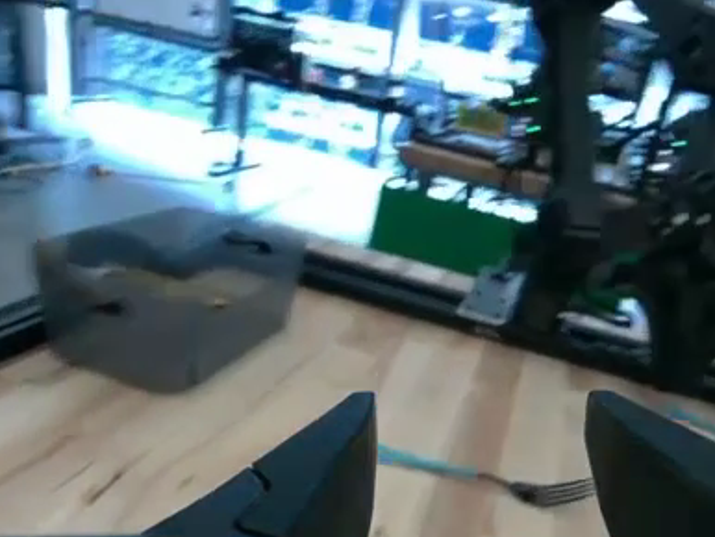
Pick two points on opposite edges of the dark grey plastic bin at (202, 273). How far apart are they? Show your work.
True size ≈ 20.5 cm
Opposite edges: (48, 329), (299, 271)
Apparent size = √((299 − 48)² + (329 − 271)²) = 258 px
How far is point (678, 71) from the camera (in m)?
0.44
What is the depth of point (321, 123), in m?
3.89
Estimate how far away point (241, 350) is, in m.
0.49
